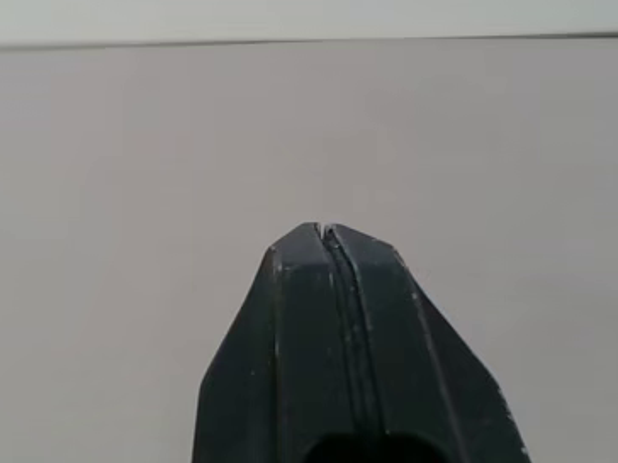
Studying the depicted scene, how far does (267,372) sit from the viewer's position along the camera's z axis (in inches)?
2.56

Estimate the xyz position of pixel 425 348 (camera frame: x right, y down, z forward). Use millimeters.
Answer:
(11, 12, 67)

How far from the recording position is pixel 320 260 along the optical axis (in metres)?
0.077

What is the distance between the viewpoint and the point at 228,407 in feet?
0.207

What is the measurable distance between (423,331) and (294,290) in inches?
0.55

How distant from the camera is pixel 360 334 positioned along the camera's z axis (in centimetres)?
6.8

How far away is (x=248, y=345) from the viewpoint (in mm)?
69

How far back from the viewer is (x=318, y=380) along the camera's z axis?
2.49 inches

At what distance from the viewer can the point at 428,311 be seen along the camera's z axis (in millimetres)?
72

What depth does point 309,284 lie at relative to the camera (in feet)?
0.239

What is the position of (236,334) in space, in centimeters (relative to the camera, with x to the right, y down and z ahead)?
(-0.8, 1.1, 7.3)

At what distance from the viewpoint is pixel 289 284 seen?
2.86 inches

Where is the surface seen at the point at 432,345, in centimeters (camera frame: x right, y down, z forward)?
(1.2, 1.1, 6.8)
